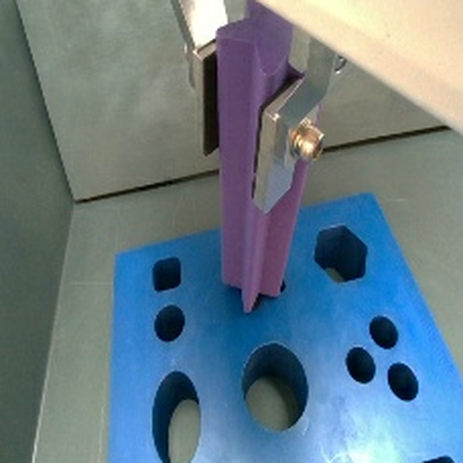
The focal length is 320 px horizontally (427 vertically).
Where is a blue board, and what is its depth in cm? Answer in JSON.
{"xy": [380, 392], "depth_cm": 20.3}
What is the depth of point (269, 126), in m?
0.116
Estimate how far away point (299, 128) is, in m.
0.113
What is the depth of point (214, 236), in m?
0.273
